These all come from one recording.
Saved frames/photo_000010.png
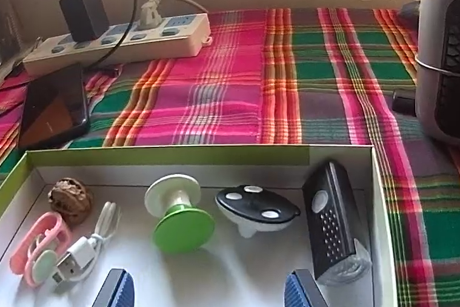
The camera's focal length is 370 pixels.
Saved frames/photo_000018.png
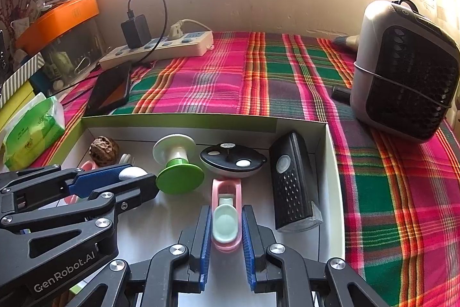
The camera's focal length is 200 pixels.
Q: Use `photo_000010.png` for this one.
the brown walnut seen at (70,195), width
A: 0.031 m, roughly.
